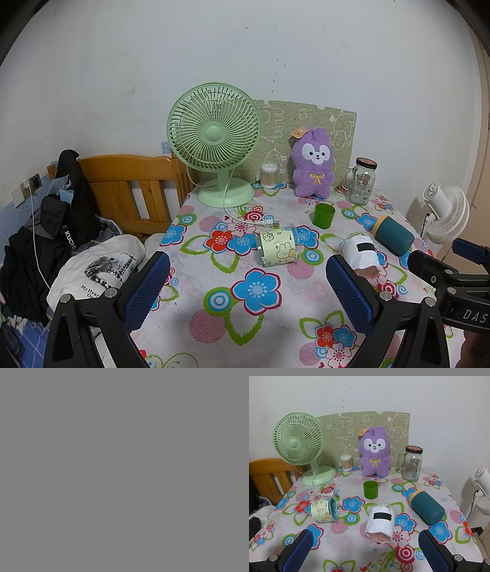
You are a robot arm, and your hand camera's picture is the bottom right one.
Tell me if the spot at <443, 496> is farther away than the white-wrapped cup seen at <380, 521>.
Yes

The small green cup seen at <370, 489> and the white-wrapped cup seen at <380, 521>: distance? No need to be exact. Don't use digits.
Sixteen centimetres

What's the straight distance from the spot at <332, 558> over to the spot at <443, 496>? No need to be exact. Don't use digits.
Forty-four centimetres

